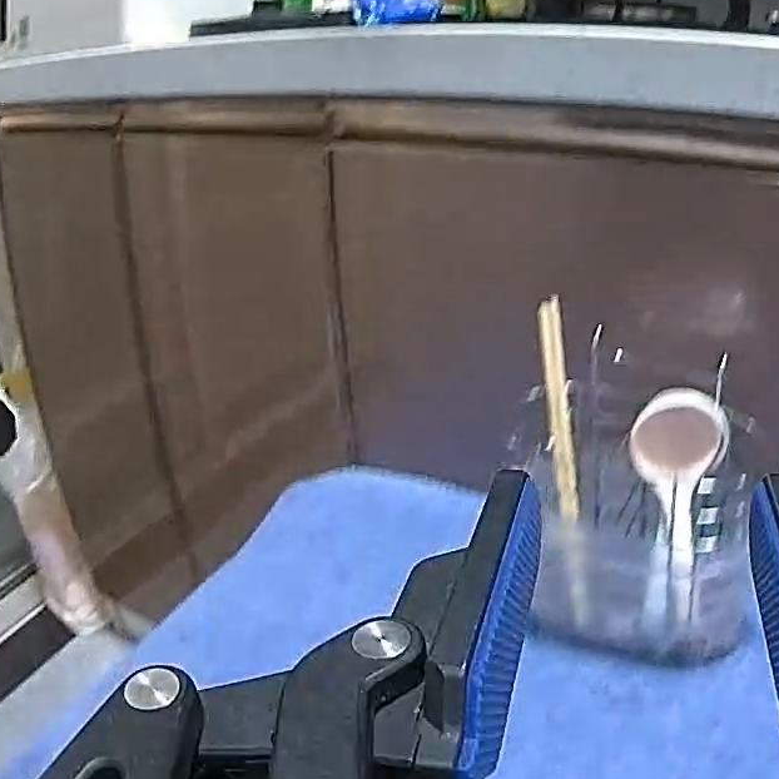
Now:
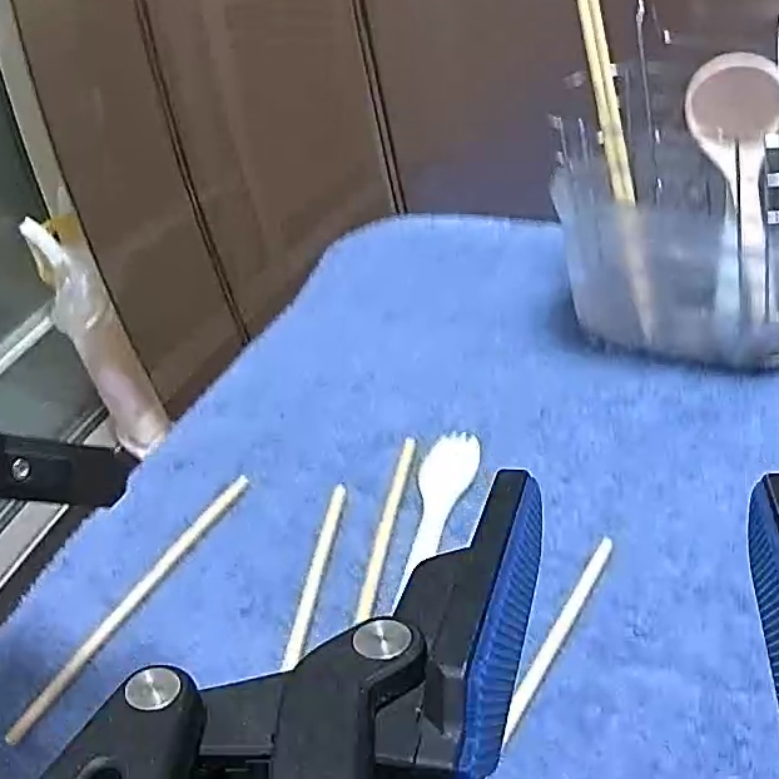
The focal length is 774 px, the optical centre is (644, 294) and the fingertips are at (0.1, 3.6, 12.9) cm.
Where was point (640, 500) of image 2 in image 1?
[569, 775]
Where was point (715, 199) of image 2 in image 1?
[650, 520]
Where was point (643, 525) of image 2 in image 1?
out of view
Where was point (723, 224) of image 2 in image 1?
[656, 542]
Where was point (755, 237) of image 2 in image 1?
[684, 557]
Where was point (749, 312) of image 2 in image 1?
[674, 616]
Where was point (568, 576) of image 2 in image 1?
out of view
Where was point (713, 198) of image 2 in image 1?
[648, 519]
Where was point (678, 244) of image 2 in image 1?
[615, 560]
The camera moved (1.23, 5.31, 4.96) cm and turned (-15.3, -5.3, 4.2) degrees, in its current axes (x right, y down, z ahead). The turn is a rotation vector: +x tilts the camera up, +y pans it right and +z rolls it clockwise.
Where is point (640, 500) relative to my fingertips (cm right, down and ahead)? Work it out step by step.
Same point in image 1: (569, 775)
Lens distortion: too large to triangulate
Depth ≈ 33.4 cm
Right of the camera ≈ -0.2 cm
Down from the camera ≈ 9.1 cm
Offset = (right, down, depth) - fingertips = (-0.2, 9.1, 33.4) - (0.1, 3.6, 12.9) = (-0.3, 5.5, 20.5) cm
Between the fingers? no
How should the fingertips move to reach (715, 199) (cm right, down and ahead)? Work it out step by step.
Same point in image 1: (650, 520)
Lens distortion: small
With the camera's turn undone = (650, 520) rotated by (15.3, 5.3, -4.2) degrees = (729, 304)
Parallax in y = 304 - 199 = 105 px
Pixels from centre = 304 - 294 = 10 px
Depth = (focal length × move down - pixels from centre × move ahead) / parallax = (774 × 5.31 - 10 × 4.96) / 105 = (4109.94 - 49.6) / 105 = 4060.34 / 105 = 38.7 cm
Right of the camera = (x - centre x) × depth / focal length = (715 - 644) × 38.7 / 774 = 3.6 cm
Down from the camera = (y - centre y) × depth / focal length = (199 - 294) × 38.7 / 774 = -4.8 cm
Offset = (right, down, depth) - fingertips = (3.6, -4.8, 38.7) - (0.1, 3.6, 12.9) = (3.5, -8.4, 25.8) cm
Between the fingers? no
